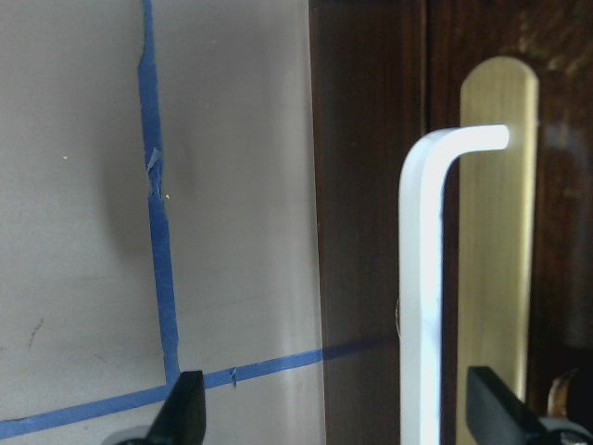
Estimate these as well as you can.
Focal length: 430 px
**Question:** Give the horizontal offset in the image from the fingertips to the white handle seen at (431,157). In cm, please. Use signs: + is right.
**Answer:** 2.7

